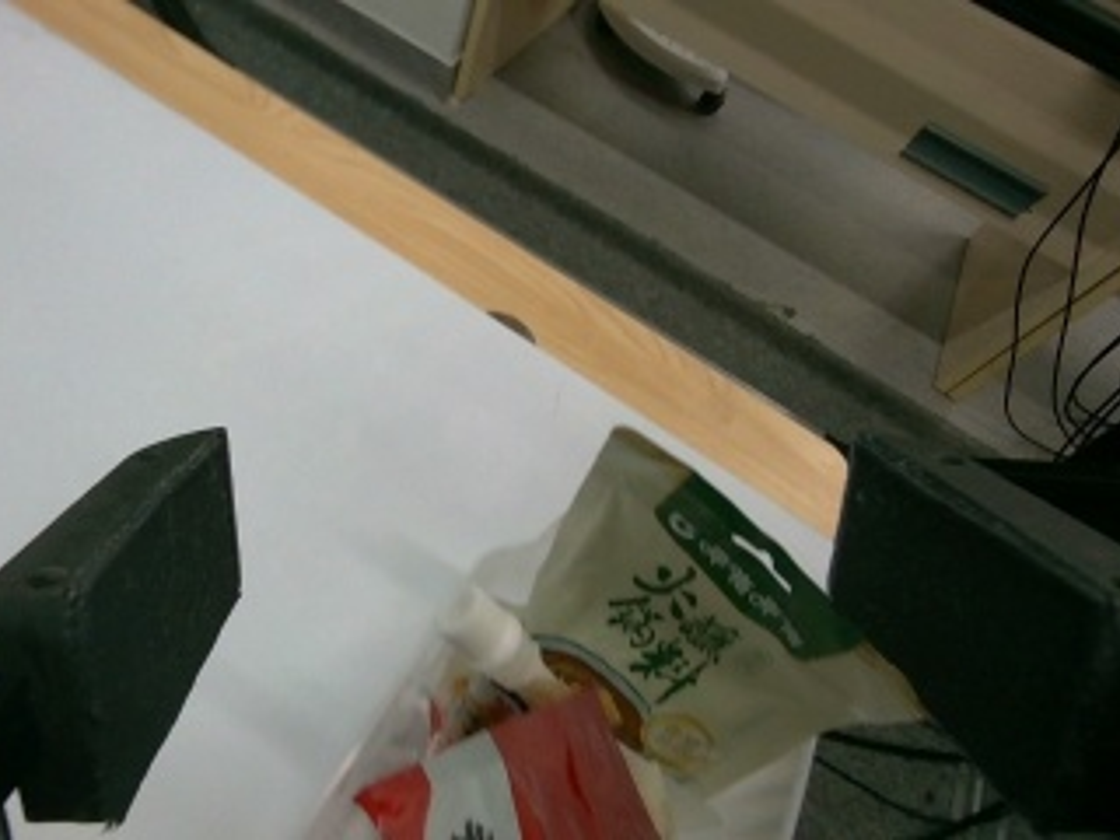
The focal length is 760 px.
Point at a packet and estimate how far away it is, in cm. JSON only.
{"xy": [677, 617], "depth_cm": 29.7}
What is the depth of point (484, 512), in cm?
40.7
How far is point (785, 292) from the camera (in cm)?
152.3
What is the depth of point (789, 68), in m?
1.252
